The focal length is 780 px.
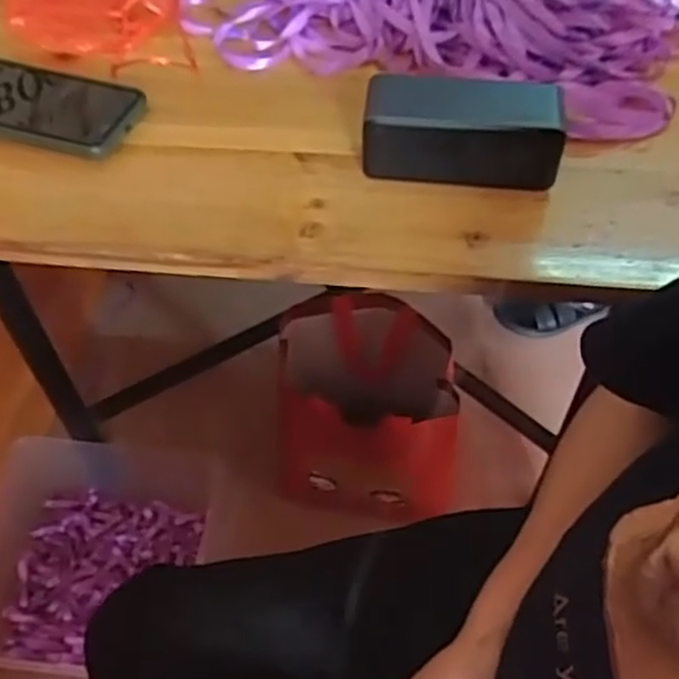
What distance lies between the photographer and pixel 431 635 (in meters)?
0.56

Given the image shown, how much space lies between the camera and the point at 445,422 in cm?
93.8

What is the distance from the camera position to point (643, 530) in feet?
1.07

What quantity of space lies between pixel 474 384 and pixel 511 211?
2.058 ft

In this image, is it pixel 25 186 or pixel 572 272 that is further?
pixel 25 186

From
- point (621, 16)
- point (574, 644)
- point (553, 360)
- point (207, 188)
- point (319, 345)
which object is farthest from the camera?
point (553, 360)

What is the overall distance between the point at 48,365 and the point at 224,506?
1.091 ft

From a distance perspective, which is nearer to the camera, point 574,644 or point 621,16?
point 574,644

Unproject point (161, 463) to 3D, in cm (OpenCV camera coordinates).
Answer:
(-26.4, 18.4, 116.9)

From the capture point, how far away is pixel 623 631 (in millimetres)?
310

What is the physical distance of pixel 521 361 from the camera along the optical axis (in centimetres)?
142.4

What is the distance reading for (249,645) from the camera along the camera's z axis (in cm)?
57.1

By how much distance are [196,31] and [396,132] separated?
237mm

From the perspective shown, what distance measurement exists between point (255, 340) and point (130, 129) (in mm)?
665

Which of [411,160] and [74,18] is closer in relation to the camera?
[411,160]

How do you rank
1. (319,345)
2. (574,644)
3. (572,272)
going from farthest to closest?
(319,345), (572,272), (574,644)

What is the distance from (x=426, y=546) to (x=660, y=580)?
30.4 cm

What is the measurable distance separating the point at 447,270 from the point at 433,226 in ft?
0.13

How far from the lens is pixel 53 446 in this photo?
1109 mm

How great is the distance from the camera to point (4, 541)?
42.48 inches

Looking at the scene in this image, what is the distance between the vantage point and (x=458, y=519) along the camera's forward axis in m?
0.60

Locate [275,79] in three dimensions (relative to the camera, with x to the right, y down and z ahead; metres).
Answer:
(-0.050, -0.202, 0.610)

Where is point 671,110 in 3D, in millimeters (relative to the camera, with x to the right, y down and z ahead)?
(245, -169, 575)
